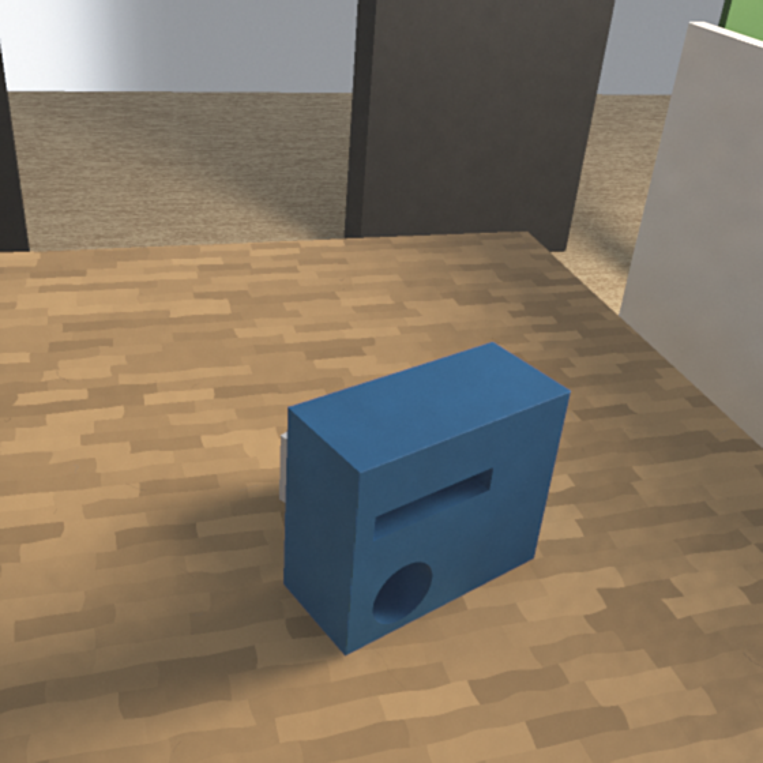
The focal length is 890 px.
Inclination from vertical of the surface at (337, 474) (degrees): 0 deg
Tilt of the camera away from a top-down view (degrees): 59 deg
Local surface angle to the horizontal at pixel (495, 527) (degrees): 90 deg
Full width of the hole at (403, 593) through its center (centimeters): 4 centimetres
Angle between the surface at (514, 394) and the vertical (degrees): 90 deg
